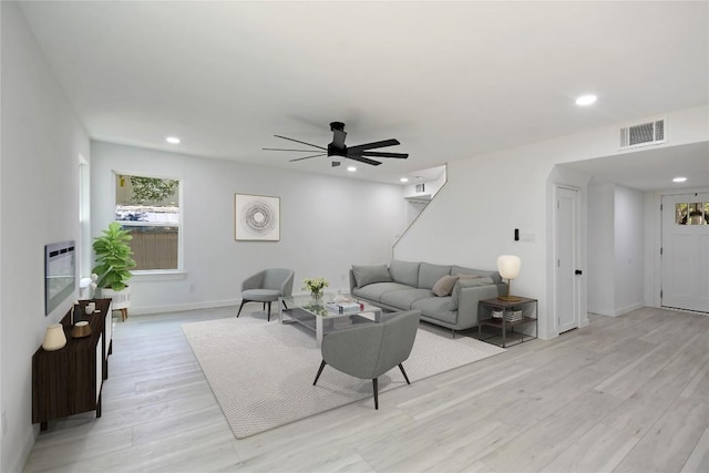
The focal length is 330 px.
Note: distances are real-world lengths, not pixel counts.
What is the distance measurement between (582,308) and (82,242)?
7267 mm

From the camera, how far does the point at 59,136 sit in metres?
3.02

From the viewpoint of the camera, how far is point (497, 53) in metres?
2.35

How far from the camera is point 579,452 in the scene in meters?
2.11

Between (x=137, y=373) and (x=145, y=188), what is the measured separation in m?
3.42

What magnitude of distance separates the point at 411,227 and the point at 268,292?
9.92 ft

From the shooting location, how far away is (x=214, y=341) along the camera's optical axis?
409 centimetres

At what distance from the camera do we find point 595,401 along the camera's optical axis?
275 cm

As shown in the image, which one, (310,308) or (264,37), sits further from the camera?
(310,308)

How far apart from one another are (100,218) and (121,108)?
2315 millimetres

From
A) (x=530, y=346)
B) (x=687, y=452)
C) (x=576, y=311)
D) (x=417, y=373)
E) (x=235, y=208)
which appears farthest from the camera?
(x=235, y=208)

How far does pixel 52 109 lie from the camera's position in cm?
278

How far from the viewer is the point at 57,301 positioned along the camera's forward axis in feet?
9.12

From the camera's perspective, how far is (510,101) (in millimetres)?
3174

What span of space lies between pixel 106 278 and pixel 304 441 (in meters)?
4.07

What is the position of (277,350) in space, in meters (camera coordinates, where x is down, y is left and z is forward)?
(1.30, 0.88, 3.81)

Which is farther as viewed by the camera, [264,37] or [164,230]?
[164,230]

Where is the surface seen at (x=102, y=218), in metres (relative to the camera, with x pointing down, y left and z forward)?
(-0.27, 3.83, 5.07)

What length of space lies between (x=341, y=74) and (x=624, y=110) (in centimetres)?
282

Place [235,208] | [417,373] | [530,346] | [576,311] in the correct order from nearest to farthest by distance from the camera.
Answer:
[417,373] → [530,346] → [576,311] → [235,208]

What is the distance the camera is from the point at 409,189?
8.56 metres

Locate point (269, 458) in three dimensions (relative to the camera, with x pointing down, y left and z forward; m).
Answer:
(1.35, 0.52, 2.03)

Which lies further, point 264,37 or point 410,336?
point 410,336
